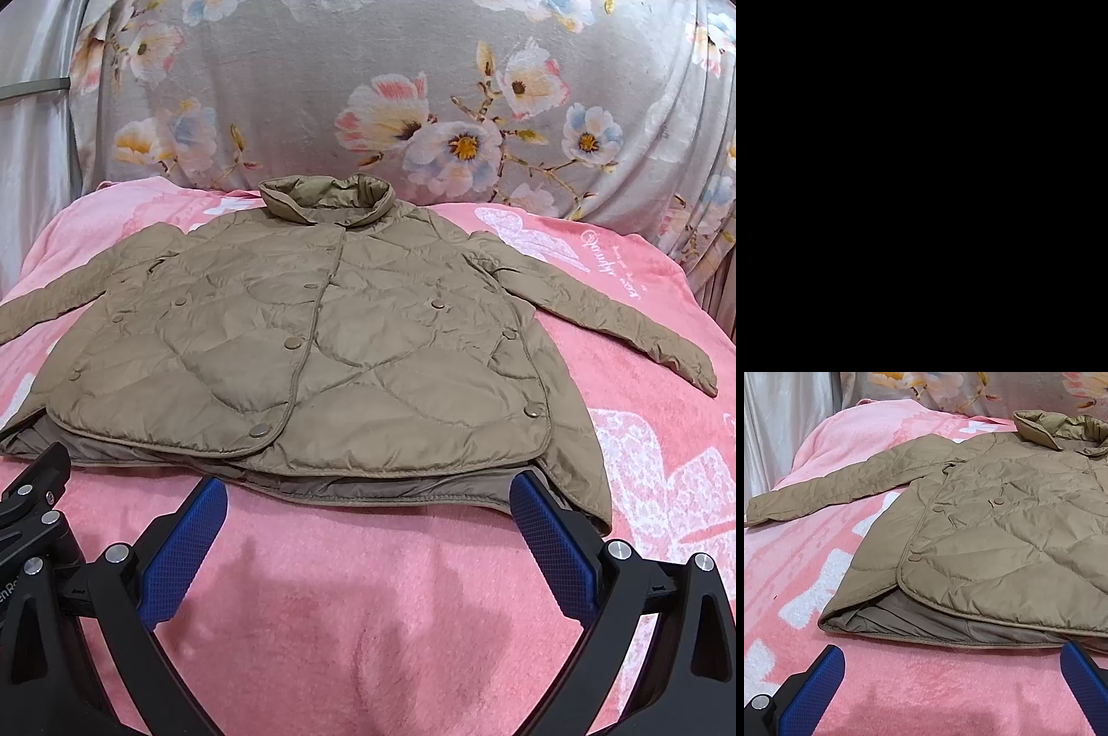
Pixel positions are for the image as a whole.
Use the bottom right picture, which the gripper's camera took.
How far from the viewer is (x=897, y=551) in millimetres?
278

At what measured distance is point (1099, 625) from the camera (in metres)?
0.152

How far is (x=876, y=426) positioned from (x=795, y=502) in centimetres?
29.7

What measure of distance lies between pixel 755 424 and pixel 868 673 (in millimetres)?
575

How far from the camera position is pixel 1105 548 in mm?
211

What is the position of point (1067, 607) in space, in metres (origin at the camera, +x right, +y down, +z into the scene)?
(0.098, 0.037, 0.166)

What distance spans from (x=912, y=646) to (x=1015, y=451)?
0.434 m

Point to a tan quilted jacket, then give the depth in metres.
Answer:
(1038, 545), 0.234 metres

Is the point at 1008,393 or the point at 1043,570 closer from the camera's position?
the point at 1043,570

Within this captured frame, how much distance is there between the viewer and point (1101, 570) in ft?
0.621

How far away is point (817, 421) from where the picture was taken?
66.3 centimetres

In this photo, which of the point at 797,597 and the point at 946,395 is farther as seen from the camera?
the point at 946,395

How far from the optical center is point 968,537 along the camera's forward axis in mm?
262

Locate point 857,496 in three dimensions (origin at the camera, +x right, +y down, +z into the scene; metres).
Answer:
(-0.115, -0.096, 0.432)

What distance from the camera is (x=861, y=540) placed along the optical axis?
13.30 inches

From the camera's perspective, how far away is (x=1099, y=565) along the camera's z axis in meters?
0.194

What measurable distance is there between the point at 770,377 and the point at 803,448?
22.4cm
